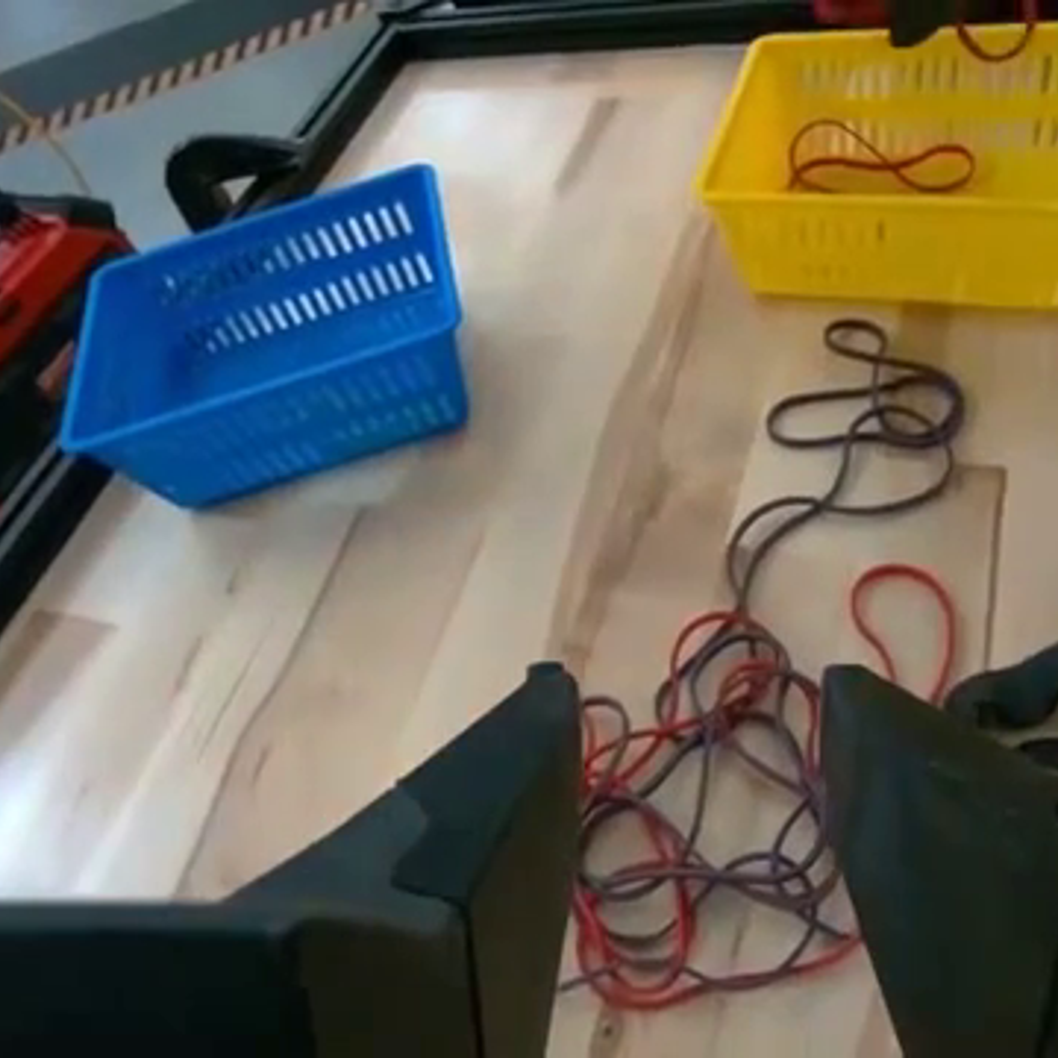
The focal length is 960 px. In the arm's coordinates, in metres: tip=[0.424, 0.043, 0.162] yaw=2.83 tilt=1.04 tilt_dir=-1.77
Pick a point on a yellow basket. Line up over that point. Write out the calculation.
Yellow basket: pixel (997, 245)
Where the gripper would land: (785, 1025)
Offset right in the picture ≈ 0.102 m
Offset up in the picture ≈ 0.234 m
Picture right, in the arm's axes = (cos(yaw), sin(yaw)) = (cos(2.83), sin(2.83)) = (-0.952, 0.307)
Picture up, in the arm's axes = (-sin(yaw), cos(yaw)) = (-0.307, -0.952)
Move = offset right × picture right + offset up × picture up = 0.102 × (-0.952, 0.307) + 0.234 × (-0.307, -0.952) = (-0.169, -0.191) m
Target = tip + move = (0.424, 0.043) + (-0.169, -0.191) = (0.255, -0.148) m
Distance to move = √((-0.169)² + (-0.191)²) = 0.255 m
Lined up before moving (within 0.02 m)? 0.255 ≥ 0.02, so no
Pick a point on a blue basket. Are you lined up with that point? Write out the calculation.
Blue basket: pixel (218, 365)
Where the gripper would land: (785, 1025)
Offset right in the picture ≈ -0.223 m
Offset up in the picture ≈ 0.277 m
Picture right, in the arm's axes = (cos(yaw), sin(yaw)) = (cos(2.83), sin(2.83)) = (-0.952, 0.307)
Picture up, in the arm's axes = (-sin(yaw), cos(yaw)) = (-0.307, -0.952)
Move = offset right × picture right + offset up × picture up = -0.223 × (-0.952, 0.307) + 0.277 × (-0.307, -0.952) = (0.127, -0.332) m
Target = tip + move = (0.424, 0.043) + (0.127, -0.332) = (0.551, -0.289) m
Distance to move = √(0.127² + (-0.332)²) = 0.355 m
Lined up (within 0.02 m)? 0.355 ≥ 0.02, so no
